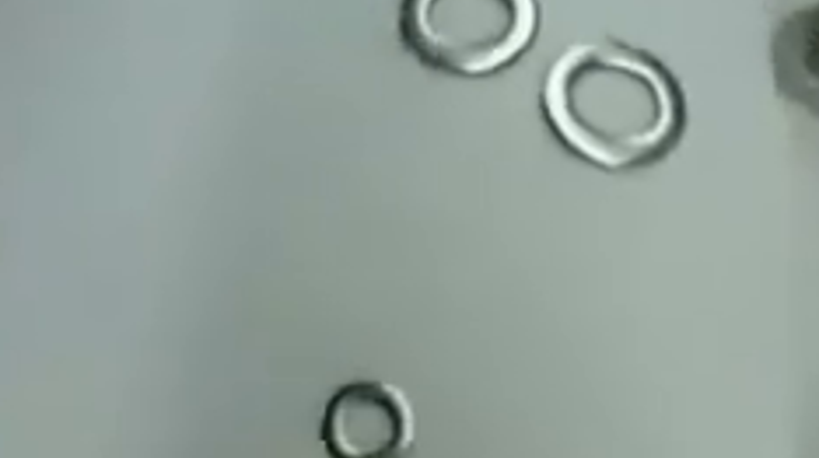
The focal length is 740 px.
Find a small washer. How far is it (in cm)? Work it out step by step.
Location: (449, 54)
Edges: (400, 19), (537, 19)
Size in the image = 537 − 400 = 137 px
Actual size ≈ 3.5 cm
Depth = focal length × actual size / size in the image = 740 × 3.5 / 137 = 18.9 cm
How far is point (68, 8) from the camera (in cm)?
17.5
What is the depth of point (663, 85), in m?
0.18
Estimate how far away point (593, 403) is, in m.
0.15
